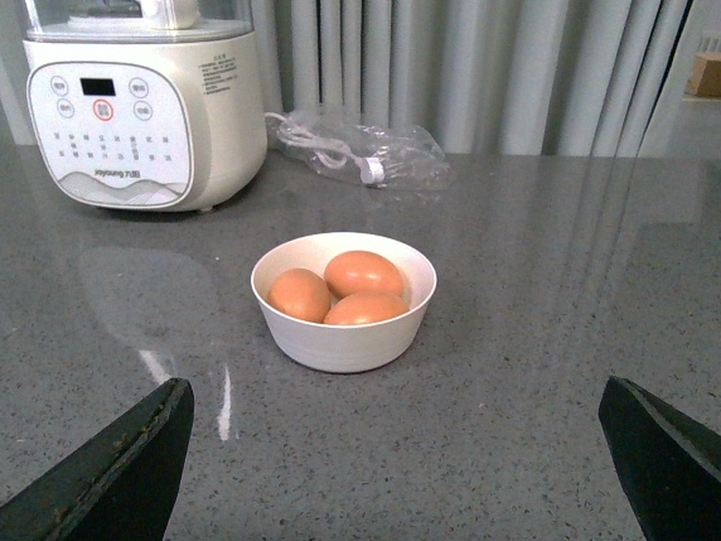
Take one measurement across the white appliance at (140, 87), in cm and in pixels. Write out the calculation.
Actual size ≈ 21.2 cm
Endpoints: (27, 97), (257, 77)
Size in the image = sqrt((257 - 27)^2 + (97 - 77)^2) = 231 px
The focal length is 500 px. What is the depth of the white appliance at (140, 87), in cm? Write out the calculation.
Depth = focal length * actual size / size in the image = 500 * 21.2 / 231 = 45.9 cm
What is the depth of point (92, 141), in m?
0.453
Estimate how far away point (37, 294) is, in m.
0.389
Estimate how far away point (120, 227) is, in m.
0.496
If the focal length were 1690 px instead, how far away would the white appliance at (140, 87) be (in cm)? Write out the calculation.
Depth = focal length * actual size / size in the image = 1690 * 21.2 / 231 = 155.1 cm
